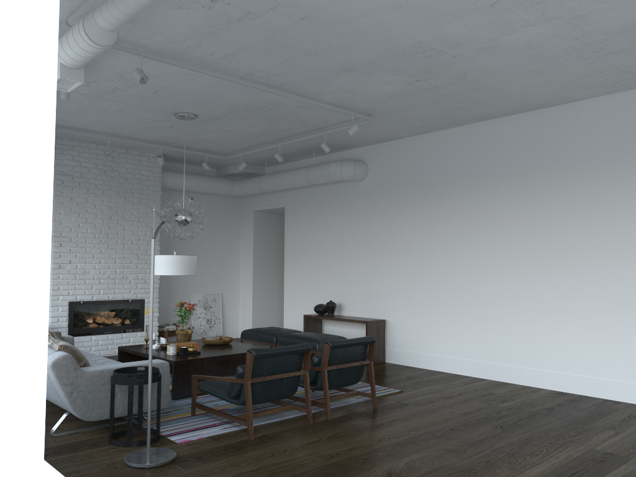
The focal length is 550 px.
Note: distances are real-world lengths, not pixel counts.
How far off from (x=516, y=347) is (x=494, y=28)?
381 cm

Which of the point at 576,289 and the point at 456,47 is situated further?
the point at 576,289

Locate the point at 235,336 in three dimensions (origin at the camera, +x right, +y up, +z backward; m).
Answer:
(-1.60, -1.88, -10.60)

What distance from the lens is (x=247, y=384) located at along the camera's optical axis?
4366 millimetres

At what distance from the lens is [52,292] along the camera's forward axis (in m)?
7.83

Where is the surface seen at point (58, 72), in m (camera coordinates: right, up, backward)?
(-1.82, 1.16, -3.85)

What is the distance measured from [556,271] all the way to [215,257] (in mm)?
6215

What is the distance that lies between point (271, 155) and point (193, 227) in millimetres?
2998

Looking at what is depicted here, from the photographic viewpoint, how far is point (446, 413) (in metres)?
5.15

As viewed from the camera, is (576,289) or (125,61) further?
(576,289)

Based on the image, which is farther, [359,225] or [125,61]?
[359,225]

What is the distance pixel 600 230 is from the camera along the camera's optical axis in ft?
19.3

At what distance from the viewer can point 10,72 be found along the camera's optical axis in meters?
2.10

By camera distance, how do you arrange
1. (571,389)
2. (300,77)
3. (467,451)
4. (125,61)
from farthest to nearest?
(571,389) → (300,77) → (125,61) → (467,451)

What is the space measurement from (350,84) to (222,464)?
12.3 feet

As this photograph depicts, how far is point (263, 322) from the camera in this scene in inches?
417

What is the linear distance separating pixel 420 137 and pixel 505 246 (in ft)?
6.55

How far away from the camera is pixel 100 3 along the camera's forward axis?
3.94 m

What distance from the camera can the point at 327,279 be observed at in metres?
8.94

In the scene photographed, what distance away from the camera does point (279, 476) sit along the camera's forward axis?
355 centimetres

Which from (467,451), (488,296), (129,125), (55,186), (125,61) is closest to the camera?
(467,451)

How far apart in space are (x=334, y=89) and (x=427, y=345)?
3680mm

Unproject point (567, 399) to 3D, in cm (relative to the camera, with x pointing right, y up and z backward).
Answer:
(260, -168, -573)
